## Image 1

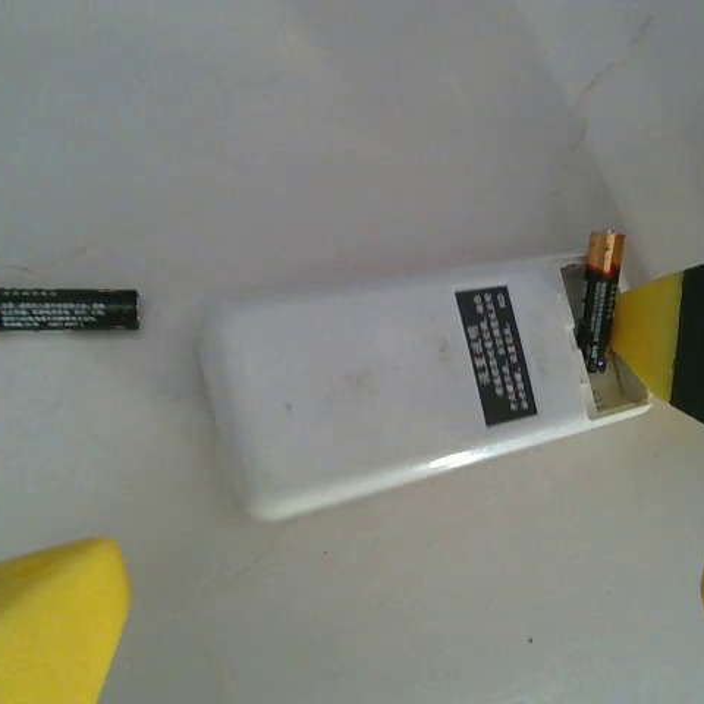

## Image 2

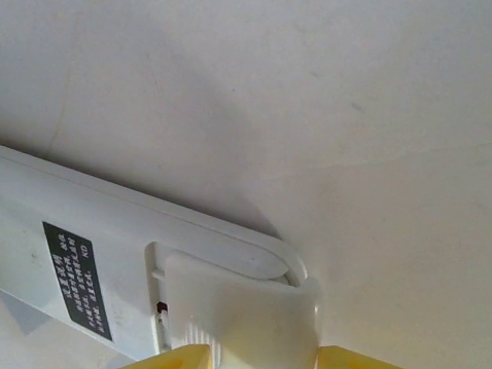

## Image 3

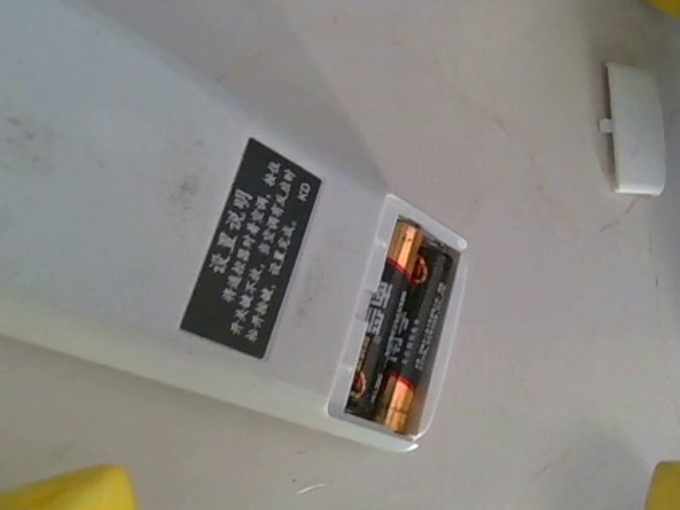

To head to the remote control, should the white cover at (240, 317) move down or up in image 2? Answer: Up
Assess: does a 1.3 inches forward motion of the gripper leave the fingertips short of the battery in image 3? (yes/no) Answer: Yes
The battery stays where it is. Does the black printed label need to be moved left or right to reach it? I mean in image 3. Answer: Right
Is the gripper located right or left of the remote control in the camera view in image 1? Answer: Right
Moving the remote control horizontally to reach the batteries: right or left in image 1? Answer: Left
